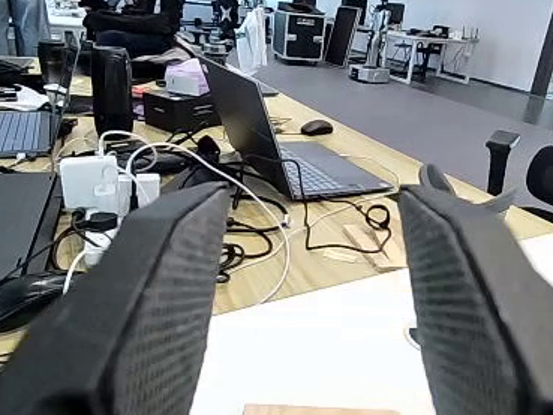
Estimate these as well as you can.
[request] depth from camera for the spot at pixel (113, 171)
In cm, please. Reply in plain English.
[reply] Seen from the camera, the spot at pixel (113, 171) lies at a depth of 71 centimeters.
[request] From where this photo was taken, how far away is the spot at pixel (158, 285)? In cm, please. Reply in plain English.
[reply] From the viewpoint of this photo, the spot at pixel (158, 285) is 7 centimeters away.
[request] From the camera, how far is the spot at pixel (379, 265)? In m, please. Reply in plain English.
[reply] From the viewpoint of this photo, the spot at pixel (379, 265) is 0.70 meters away.
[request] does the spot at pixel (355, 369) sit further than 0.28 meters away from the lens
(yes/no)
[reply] yes
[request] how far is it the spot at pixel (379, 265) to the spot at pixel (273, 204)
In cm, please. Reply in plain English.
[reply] Measured in 3D, the distance from the spot at pixel (379, 265) to the spot at pixel (273, 204) is 25 centimeters.
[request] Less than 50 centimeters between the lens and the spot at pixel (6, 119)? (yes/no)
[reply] no
